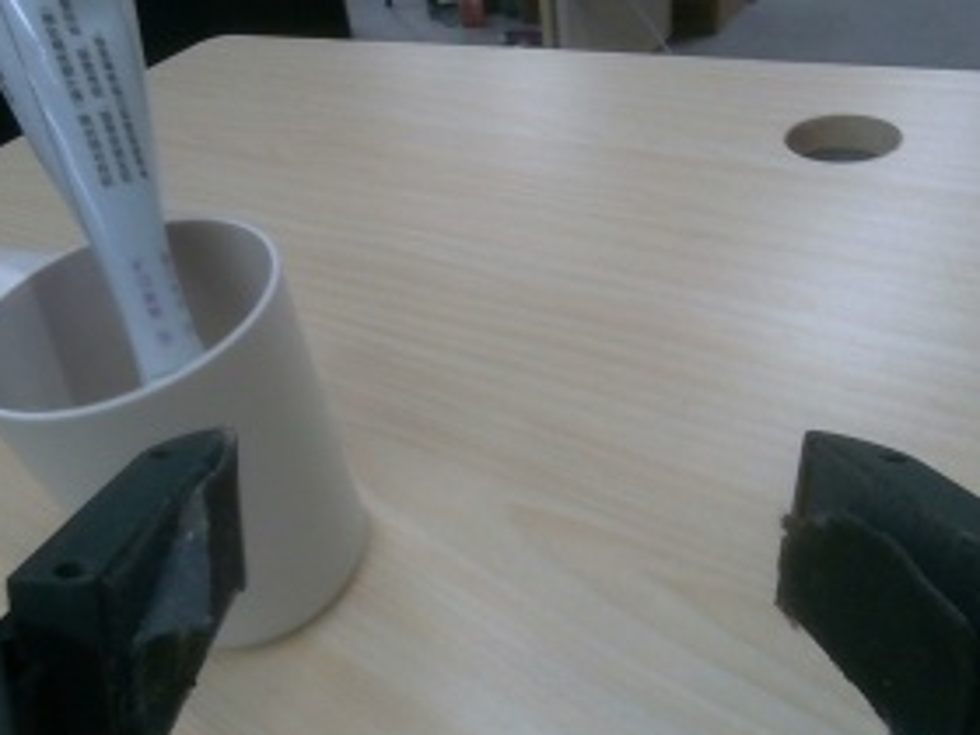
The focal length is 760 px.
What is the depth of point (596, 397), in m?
0.261
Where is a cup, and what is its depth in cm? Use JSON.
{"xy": [50, 383], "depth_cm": 19.5}
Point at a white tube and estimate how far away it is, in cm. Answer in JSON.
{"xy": [61, 43], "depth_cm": 15.6}
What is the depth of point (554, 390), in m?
0.267
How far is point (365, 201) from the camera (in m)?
0.394
